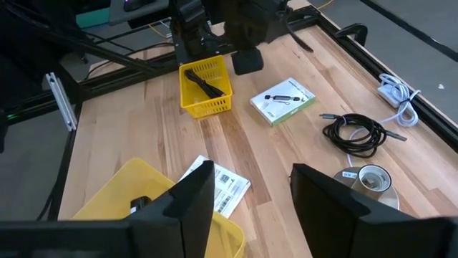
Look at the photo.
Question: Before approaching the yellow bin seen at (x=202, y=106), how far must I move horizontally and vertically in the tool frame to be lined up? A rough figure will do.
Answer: left by 8 cm, down by 7 cm

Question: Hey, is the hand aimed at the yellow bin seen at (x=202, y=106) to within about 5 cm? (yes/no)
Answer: no

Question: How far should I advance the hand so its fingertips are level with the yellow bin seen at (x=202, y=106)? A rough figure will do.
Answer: 40 cm

